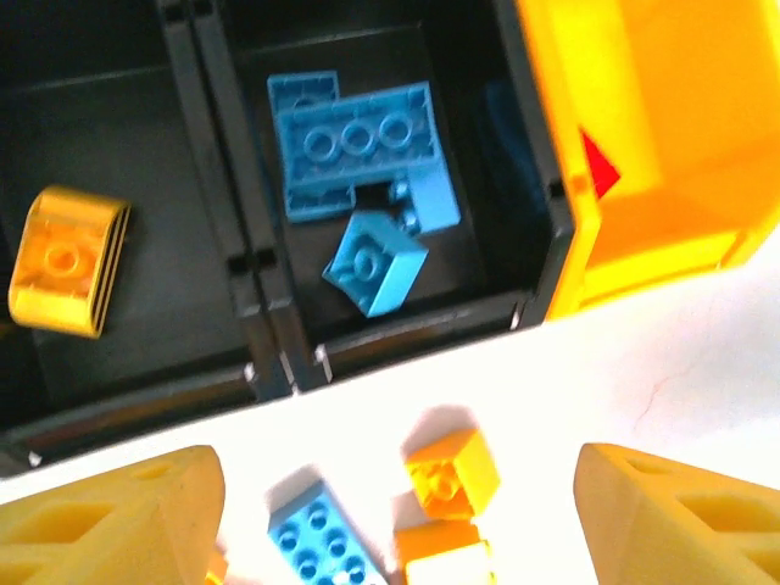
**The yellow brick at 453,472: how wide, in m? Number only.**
0.042

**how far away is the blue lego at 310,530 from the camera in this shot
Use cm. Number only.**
22.0

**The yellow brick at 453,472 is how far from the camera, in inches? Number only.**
9.0

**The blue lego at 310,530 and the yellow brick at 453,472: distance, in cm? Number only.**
7.2

